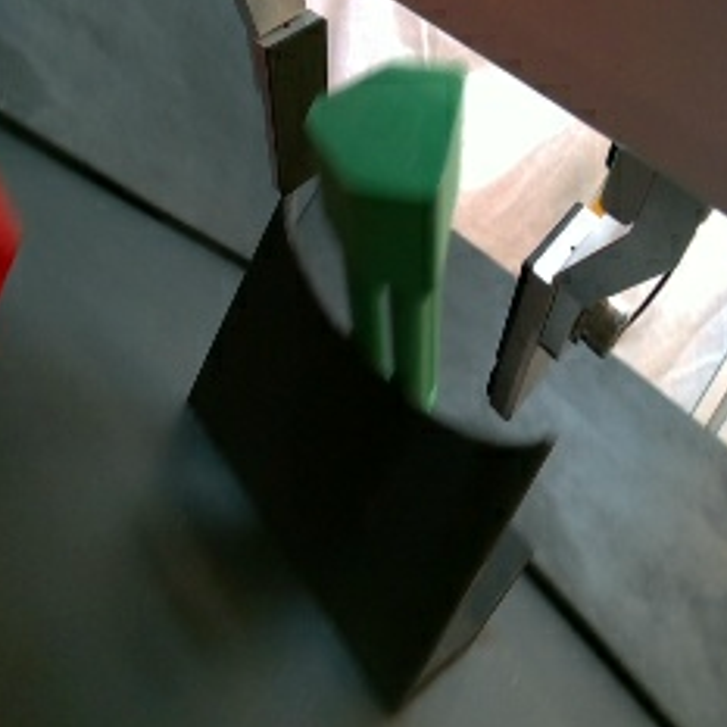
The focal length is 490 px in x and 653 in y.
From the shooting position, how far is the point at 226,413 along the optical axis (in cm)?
18.8

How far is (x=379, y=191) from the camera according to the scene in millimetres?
108

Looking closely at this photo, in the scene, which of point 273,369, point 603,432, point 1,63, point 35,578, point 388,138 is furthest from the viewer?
point 603,432

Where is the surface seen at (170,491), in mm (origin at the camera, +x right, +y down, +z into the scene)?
(-59, 29, 148)

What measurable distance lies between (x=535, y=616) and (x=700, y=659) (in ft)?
0.381

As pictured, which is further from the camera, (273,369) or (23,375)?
(273,369)

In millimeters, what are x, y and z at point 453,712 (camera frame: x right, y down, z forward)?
(30, 87, 161)

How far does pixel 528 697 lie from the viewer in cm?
20.5

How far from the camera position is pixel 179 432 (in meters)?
0.177

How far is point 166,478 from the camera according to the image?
15.2cm

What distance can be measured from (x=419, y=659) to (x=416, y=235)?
0.090 m

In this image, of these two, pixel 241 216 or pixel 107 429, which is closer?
pixel 107 429

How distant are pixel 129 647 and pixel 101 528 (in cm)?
2.8

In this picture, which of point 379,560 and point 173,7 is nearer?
point 379,560

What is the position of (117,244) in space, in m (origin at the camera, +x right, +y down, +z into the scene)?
(-0.143, -0.052, 0.281)

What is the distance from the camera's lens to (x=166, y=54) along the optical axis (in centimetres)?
40.0

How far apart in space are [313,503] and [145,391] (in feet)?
0.237

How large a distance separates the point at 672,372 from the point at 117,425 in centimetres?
53.9

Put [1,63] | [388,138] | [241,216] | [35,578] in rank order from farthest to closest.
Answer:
1. [241,216]
2. [1,63]
3. [388,138]
4. [35,578]

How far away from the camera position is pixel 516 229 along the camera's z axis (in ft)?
1.995

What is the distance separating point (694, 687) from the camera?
297 millimetres

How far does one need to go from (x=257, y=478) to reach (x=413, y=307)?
78 millimetres

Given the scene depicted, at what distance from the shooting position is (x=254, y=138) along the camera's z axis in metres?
0.487
